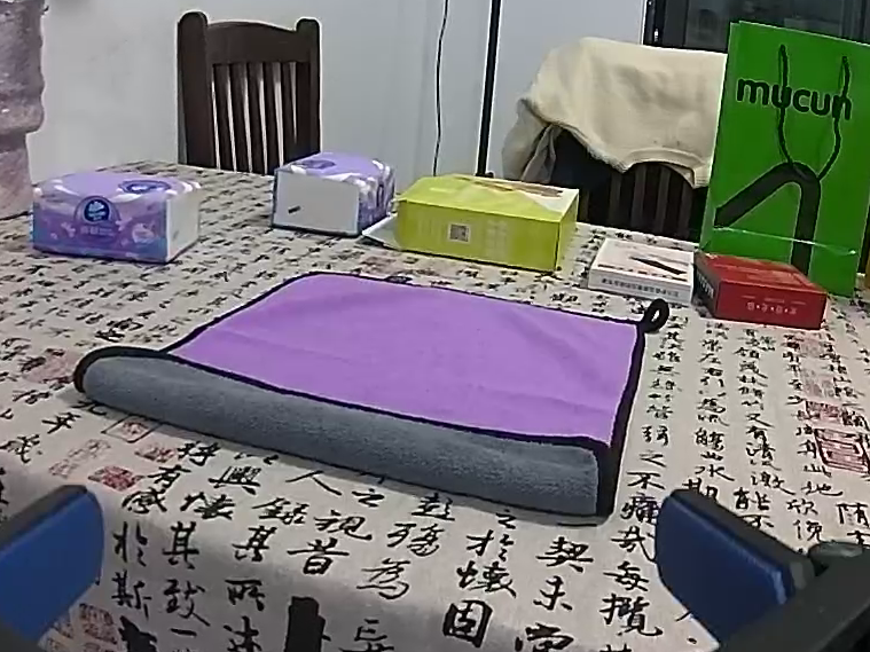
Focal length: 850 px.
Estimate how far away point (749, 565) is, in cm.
10.3
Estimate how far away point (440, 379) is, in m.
0.526
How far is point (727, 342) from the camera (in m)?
0.653
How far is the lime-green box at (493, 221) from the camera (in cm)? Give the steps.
Real size ≈ 17.3 cm
Endpoints: (396, 209), (571, 231)
Size in the image = √((571 − 396)² + (231 − 209)²) = 176 px
Distance = focal length × real size ÷ size in the image = 850 × 17.3 ÷ 176 = 83.6 cm
